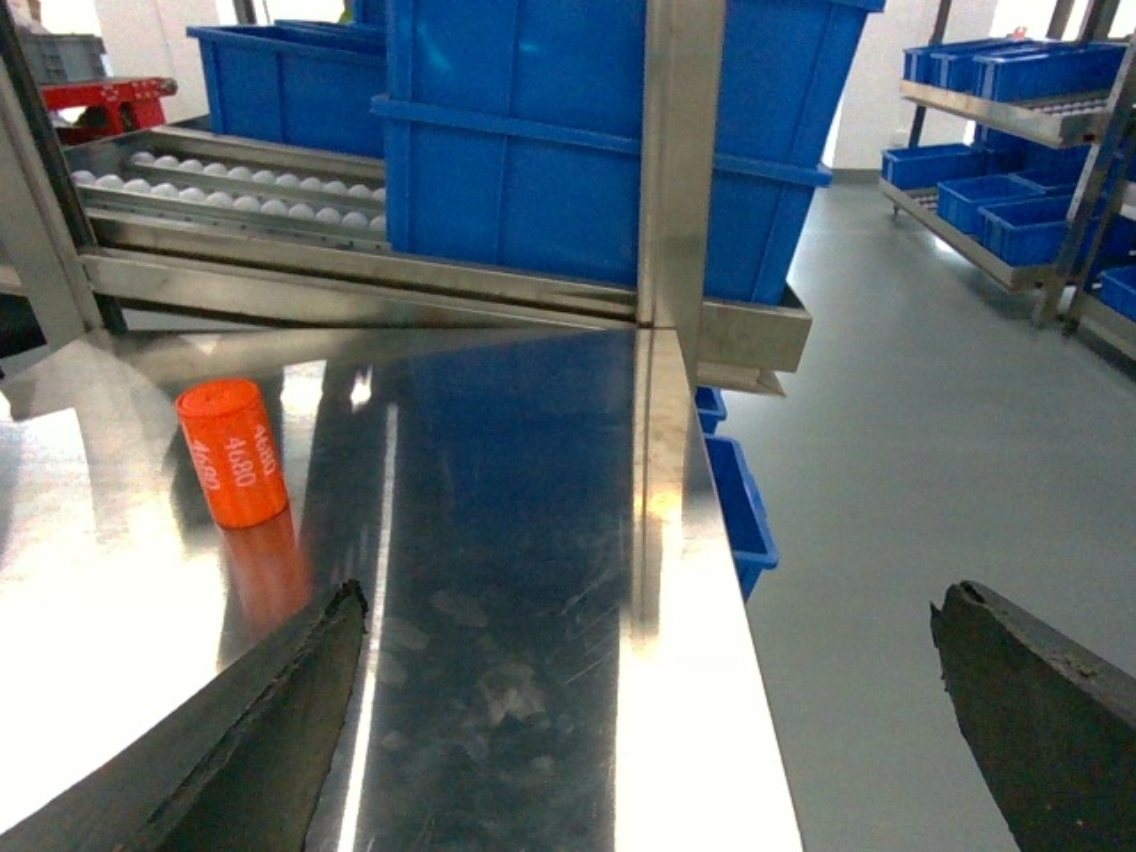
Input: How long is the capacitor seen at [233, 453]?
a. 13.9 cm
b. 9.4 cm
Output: b.
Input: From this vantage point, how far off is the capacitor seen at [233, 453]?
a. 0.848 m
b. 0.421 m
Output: b.
